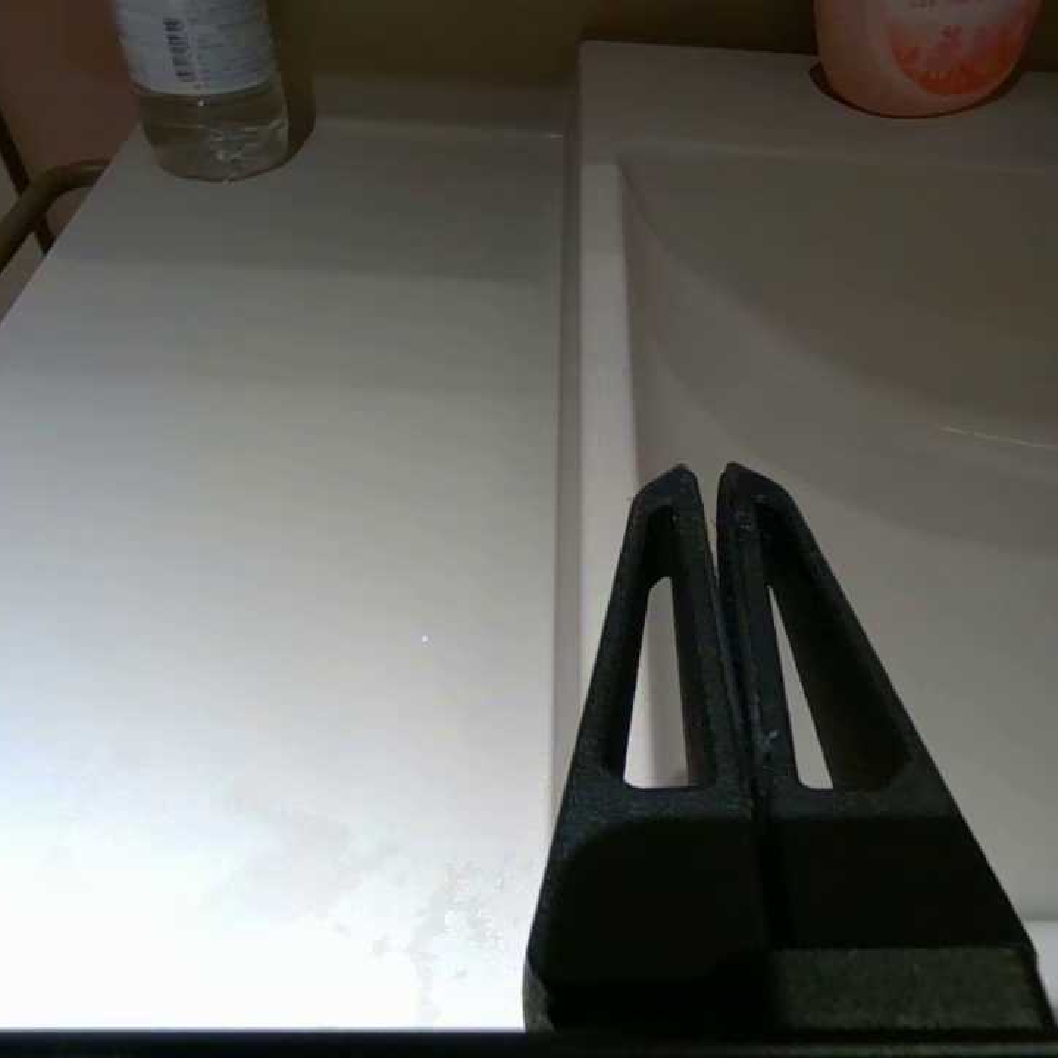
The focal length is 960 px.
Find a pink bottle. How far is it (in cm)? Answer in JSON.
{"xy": [919, 56], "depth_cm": 41.5}
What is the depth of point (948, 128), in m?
0.437
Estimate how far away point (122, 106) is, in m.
0.515
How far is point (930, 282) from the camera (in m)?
0.443
